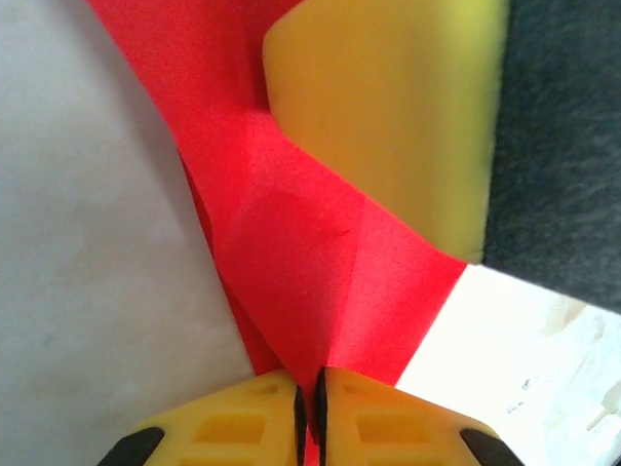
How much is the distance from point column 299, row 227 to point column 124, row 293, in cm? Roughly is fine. 3 cm.
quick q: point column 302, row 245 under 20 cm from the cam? Yes.
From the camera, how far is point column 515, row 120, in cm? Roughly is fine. 4 cm.
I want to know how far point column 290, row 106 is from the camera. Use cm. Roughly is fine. 6 cm.
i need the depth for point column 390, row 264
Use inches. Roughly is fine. 4 in.
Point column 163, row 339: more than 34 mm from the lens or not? Yes.
